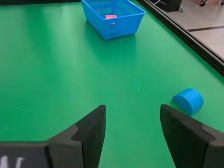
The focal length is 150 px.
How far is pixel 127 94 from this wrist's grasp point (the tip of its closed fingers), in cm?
14.2

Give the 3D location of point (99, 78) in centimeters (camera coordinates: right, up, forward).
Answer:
(-2.3, 1.0, 27.2)

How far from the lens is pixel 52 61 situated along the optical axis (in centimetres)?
29.7

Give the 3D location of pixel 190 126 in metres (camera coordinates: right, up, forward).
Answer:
(0.037, -0.020, 0.069)

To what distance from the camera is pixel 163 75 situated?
0.933 feet

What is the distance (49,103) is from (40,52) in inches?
5.41

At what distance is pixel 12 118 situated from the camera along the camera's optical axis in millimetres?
210

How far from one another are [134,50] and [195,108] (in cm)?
17.7

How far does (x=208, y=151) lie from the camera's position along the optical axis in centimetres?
5.5

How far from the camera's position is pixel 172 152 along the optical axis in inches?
3.34

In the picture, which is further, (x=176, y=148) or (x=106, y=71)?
(x=106, y=71)

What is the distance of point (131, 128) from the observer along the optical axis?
0.683 feet

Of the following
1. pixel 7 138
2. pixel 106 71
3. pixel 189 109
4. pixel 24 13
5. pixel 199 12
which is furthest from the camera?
pixel 199 12

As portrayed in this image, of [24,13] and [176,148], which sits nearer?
[176,148]

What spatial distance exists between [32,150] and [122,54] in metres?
0.30

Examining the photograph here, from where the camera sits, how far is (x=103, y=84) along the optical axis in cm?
26.1

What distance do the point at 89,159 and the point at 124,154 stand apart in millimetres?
130

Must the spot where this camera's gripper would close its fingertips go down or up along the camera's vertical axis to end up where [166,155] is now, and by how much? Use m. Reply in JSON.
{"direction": "down", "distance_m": 0.070}

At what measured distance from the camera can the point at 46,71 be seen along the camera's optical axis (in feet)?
0.91

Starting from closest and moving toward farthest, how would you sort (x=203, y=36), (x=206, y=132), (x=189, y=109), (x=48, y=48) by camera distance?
(x=206, y=132), (x=189, y=109), (x=48, y=48), (x=203, y=36)

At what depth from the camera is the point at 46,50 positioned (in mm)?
319

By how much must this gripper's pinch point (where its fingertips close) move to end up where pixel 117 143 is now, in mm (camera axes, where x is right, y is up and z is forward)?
(-7, -58, 84)

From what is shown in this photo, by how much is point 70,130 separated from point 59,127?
0.496 feet

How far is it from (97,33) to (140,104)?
230 mm

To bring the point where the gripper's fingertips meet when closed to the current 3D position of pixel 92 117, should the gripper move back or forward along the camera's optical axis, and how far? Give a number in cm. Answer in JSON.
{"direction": "back", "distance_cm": 2.6}

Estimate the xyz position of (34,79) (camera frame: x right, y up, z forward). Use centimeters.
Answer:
(-13.3, 0.8, 26.2)

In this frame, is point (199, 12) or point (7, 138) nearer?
point (7, 138)
